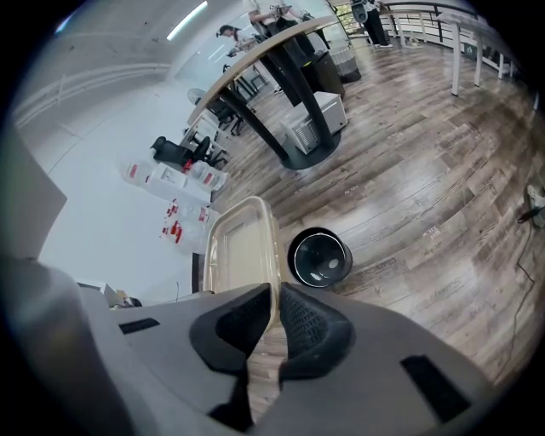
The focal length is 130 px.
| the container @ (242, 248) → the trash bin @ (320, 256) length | 58.4 centimeters |
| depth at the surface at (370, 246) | 55.7 centimeters |
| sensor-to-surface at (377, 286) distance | 48.1 centimeters |
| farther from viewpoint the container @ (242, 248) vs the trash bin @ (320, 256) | the trash bin |
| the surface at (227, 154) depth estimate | 214.9 centimeters |
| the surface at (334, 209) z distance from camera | 73.1 centimeters |
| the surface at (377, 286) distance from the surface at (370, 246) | 19.9 centimeters |
